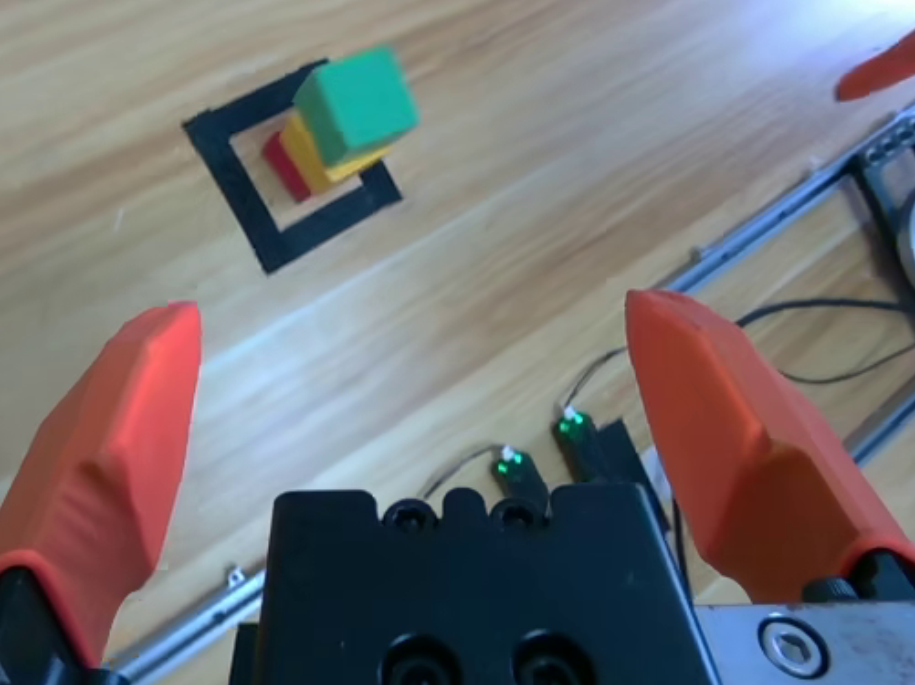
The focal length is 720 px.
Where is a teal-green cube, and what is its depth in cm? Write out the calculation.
Pixel: (355, 103)
Edges: (308, 123), (406, 85)
Size in pixels = √((406 - 308)² + (123 - 85)²) = 105 px
Real size ≈ 5.0 cm
Depth = focal length × real size / size in pixels = 720 × 5.0 / 105 = 34.3 cm
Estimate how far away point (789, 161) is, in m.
0.569
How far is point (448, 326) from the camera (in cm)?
46.3
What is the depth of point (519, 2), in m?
0.504
